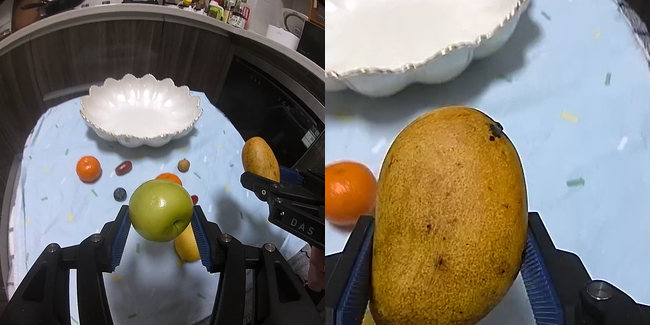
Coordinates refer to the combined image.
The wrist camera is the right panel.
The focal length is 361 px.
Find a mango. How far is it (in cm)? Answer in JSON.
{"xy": [449, 225], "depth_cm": 9.4}
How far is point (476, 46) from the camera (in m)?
0.26
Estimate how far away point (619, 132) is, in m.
0.27
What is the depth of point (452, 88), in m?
0.31
